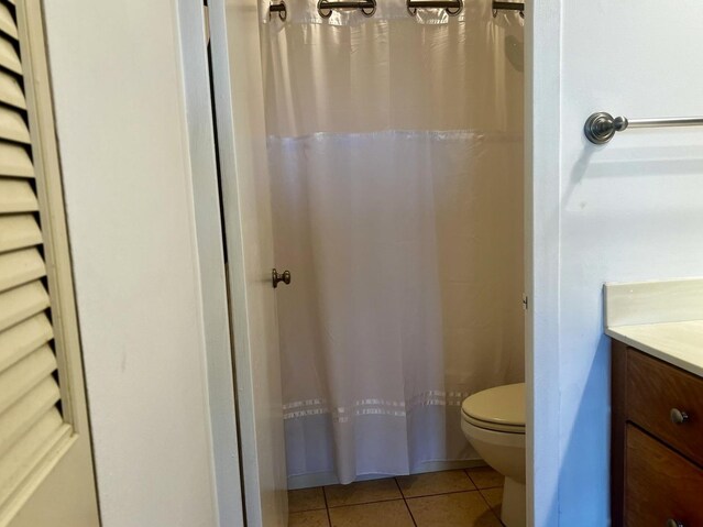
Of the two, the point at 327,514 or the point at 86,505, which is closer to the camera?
the point at 86,505

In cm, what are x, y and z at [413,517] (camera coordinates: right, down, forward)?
(24, 98, 207)

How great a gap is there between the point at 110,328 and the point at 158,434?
23 cm

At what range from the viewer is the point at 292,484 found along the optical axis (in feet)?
7.57

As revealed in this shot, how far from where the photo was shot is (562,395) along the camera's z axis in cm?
131

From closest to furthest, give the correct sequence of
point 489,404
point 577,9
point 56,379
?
point 56,379, point 577,9, point 489,404

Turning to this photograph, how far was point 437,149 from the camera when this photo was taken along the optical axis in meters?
2.17

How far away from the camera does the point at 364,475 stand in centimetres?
232

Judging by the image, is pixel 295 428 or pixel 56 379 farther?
pixel 295 428

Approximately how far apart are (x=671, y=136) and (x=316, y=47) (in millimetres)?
1292

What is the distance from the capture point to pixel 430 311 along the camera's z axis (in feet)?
7.36

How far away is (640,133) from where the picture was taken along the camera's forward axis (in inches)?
49.9

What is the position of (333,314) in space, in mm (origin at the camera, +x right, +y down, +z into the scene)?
(-71, 203, 2154)

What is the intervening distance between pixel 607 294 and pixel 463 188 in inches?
39.5

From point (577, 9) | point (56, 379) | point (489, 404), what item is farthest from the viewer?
point (489, 404)

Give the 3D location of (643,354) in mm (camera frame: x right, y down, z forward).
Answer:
(652, 204, 1199)

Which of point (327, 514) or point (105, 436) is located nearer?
point (105, 436)

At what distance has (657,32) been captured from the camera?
1.24 metres

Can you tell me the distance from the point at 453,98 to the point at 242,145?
1158 mm

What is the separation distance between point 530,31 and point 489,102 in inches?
38.8

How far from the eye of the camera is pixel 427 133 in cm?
214

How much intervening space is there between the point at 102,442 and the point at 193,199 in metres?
0.58

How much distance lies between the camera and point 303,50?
2049mm
